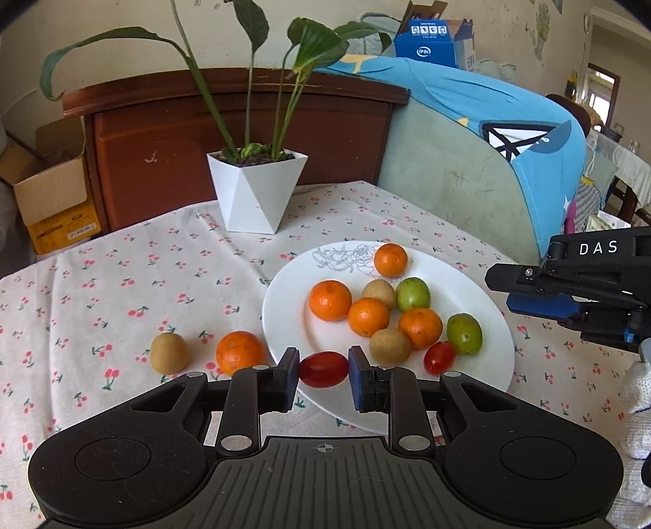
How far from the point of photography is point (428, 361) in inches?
7.46

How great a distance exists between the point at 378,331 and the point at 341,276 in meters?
0.083

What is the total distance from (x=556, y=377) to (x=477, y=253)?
185 mm

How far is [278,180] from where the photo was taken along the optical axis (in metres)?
0.293

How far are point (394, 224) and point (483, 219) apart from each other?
0.151 metres

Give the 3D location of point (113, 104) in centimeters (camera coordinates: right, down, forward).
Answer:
(-20.7, -17.2, 20.3)

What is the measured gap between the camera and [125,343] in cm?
18.3

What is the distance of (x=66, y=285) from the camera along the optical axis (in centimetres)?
21.1

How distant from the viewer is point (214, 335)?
206 mm

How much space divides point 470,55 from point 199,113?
2.065 ft

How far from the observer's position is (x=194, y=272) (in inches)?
10.22

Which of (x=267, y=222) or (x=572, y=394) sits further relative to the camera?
(x=267, y=222)

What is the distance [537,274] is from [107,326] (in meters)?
0.295

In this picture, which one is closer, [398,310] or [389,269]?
[398,310]

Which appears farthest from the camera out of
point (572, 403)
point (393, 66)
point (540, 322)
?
point (393, 66)

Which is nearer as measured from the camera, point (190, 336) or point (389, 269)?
point (190, 336)

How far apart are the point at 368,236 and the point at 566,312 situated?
0.776 ft

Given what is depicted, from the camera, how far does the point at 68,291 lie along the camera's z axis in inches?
8.13

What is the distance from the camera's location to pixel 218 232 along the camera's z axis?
1.038ft

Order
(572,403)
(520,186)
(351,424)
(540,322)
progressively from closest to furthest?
1. (351,424)
2. (572,403)
3. (540,322)
4. (520,186)

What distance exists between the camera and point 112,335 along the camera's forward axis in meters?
0.185

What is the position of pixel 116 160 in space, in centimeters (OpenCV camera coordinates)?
(-22.5, -12.9, 24.8)

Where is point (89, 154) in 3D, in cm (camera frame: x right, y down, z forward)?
(-25.3, -13.5, 22.9)
